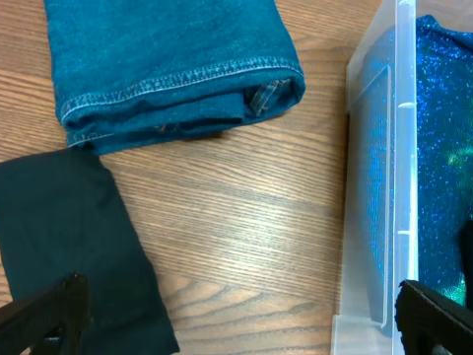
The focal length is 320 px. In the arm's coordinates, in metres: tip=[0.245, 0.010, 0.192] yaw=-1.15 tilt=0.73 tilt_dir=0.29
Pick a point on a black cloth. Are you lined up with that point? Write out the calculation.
Black cloth: at (64, 232)
Spot straight below the gripper: (213, 273)
Error right in the image ~ -0.120 m
Error up in the image ~ 0.031 m
Image right, in the arm's axes = (cos(yaw), sin(yaw)) = (cos(-1.15), sin(-1.15)) = (0.408, -0.913)
Image up, in the arm's axes = (-sin(yaw), cos(yaw)) = (0.913, 0.408)
Move = error right * image right + error up * image up = -0.120 * (0.408, -0.913) + 0.031 * (0.913, 0.408) = (-0.021, 0.122) m
Goal = tip + move = (0.245, 0.010) + (-0.021, 0.122) = (0.224, 0.132) m
Distance to move = sqrt((-0.021)**2 + 0.122**2) = 0.124 m
Lined up (within 0.02 m)? 0.124 >= 0.02, so no
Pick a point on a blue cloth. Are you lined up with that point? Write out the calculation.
Blue cloth: at (175, 69)
Spot straight below the gripper: (213, 273)
Error right in the image ~ -0.039 m
Error up in the image ~ 0.158 m
Image right, in the arm's axes = (cos(yaw), sin(yaw)) = (cos(-1.15), sin(-1.15)) = (0.408, -0.913)
Image up, in the arm's axes = (-sin(yaw), cos(yaw)) = (0.913, 0.408)
Move = error right * image right + error up * image up = -0.039 * (0.408, -0.913) + 0.158 * (0.913, 0.408) = (0.128, 0.100) m
Goal = tip + move = (0.245, 0.010) + (0.128, 0.100) = (0.373, 0.110) m
Distance to move = sqrt(0.128**2 + 0.100**2) = 0.162 m
Lined up (within 0.02 m)? 0.162 >= 0.02, so no
